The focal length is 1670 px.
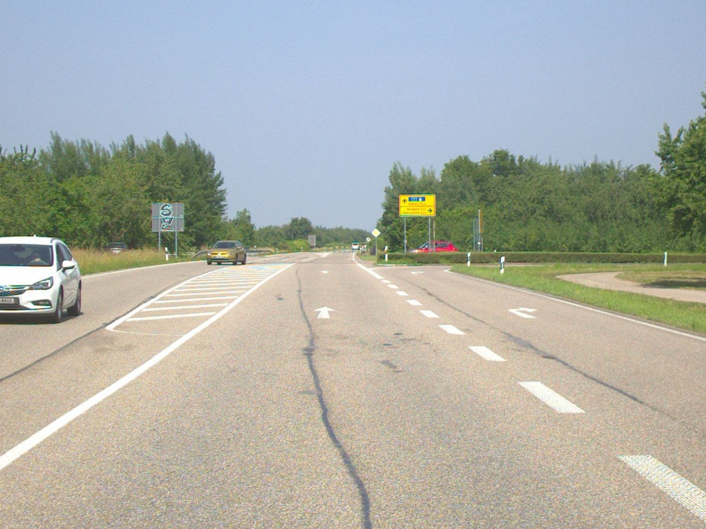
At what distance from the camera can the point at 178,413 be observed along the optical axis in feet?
46.7

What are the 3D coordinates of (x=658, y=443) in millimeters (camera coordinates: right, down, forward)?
(2258, 1315, 12352)

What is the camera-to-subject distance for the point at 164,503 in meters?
9.46

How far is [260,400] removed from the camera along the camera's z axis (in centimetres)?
1559

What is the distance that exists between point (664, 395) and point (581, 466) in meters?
5.38

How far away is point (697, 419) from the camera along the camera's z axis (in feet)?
46.0

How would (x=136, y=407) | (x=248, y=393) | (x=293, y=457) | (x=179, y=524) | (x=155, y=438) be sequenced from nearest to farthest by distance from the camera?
(x=179, y=524), (x=293, y=457), (x=155, y=438), (x=136, y=407), (x=248, y=393)

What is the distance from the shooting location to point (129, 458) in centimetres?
1131

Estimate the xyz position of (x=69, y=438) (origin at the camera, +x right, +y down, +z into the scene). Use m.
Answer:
(-2.10, 1.28, 12.39)

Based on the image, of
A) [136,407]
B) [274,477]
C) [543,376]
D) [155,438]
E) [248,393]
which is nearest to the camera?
[274,477]

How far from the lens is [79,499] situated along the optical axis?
9.55 m

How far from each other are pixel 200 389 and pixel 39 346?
22.7 feet

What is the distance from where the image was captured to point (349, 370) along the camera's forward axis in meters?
19.0

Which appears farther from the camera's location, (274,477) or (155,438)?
(155,438)

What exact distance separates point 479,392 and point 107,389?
3.64 m

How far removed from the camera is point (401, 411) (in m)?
14.5

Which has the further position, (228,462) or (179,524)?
(228,462)

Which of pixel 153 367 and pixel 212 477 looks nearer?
pixel 212 477

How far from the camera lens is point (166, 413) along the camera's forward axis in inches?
560

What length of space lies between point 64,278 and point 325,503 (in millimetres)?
20718

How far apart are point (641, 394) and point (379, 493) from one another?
6.92m

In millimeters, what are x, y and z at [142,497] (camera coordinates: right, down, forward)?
(-1206, 1330, 9581)

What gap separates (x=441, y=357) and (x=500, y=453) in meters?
9.55
